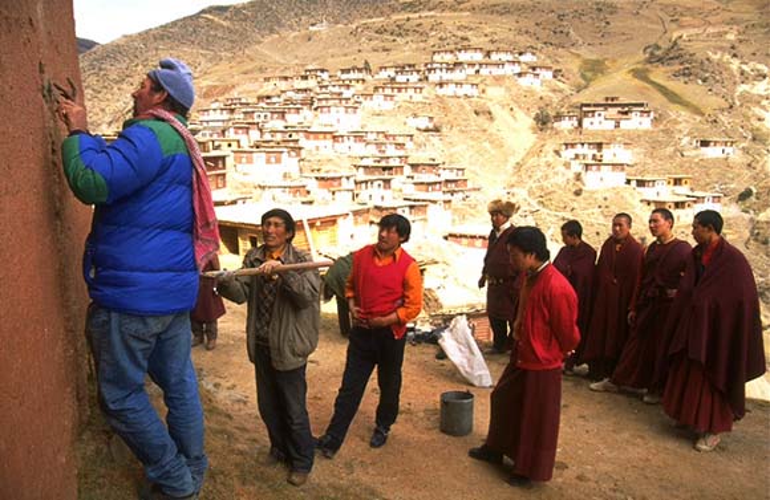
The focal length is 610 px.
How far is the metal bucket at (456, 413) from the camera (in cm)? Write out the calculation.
Edge pixels: (456, 390), (456, 436)
True span: about 37.0 cm
Span in the image = 436 - 390 = 46 px
Depth = focal length * true span / span in the image = 610 * 37.0 / 46 = 490.7 cm
